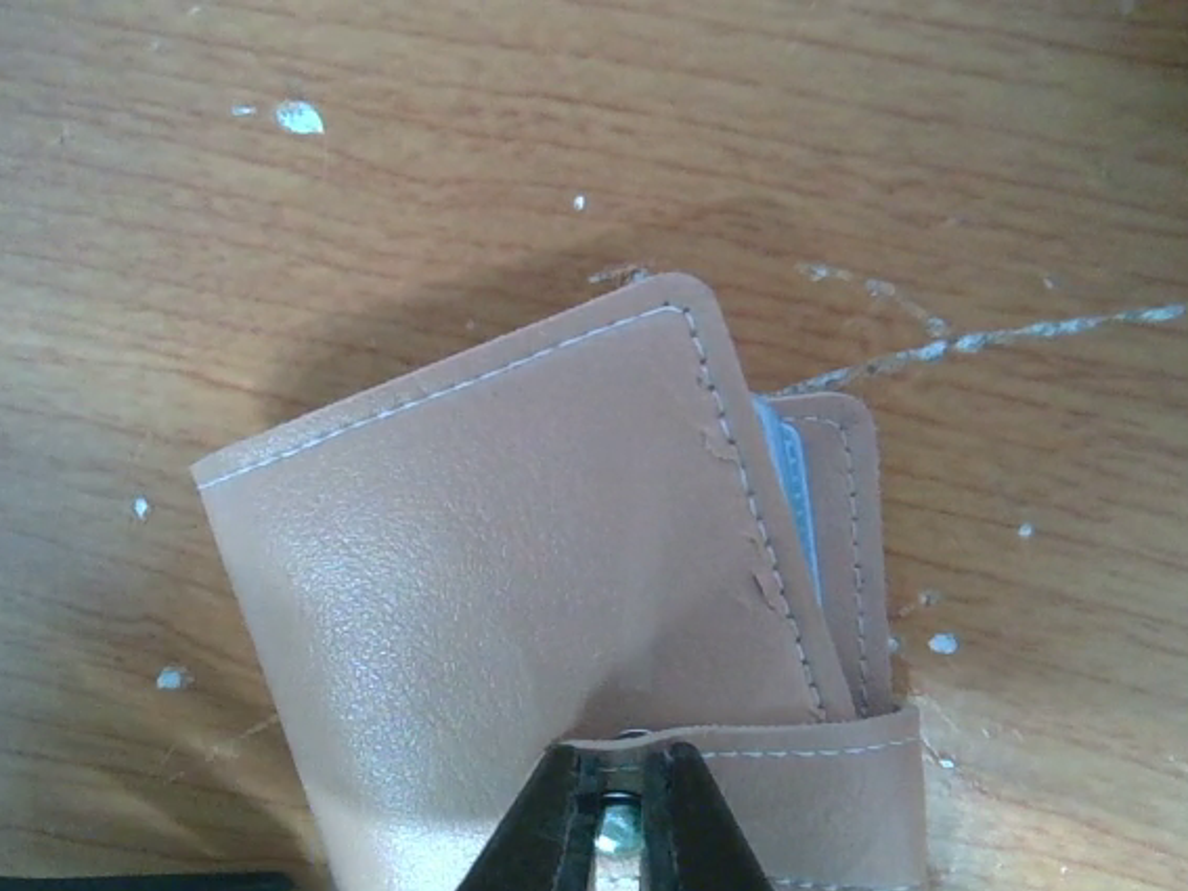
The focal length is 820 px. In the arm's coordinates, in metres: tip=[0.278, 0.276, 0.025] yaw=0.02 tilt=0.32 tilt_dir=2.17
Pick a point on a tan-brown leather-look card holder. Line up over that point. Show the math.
Tan-brown leather-look card holder: at (524, 546)
Going straight down, the gripper lands at: (628, 778)
Error right in the image ≈ -0.012 m
Error up in the image ≈ 0.027 m
Image right, in the arm's axes = (cos(yaw), sin(yaw)) = (cos(0.02), sin(0.02)) = (1.000, 0.020)
Image up, in the arm's axes = (-sin(yaw), cos(yaw)) = (-0.020, 1.000)
Move = error right · image right + error up · image up = -0.012 · (1.000, 0.020) + 0.027 · (-0.020, 1.000) = (-0.013, 0.027) m
Target = tip + move = (0.278, 0.276) + (-0.013, 0.027) = (0.265, 0.303) m
Distance to move = √((-0.013)² + 0.027²) = 0.030 m
Already lined up (within 0.02 m)? 0.030 ≥ 0.02, so no
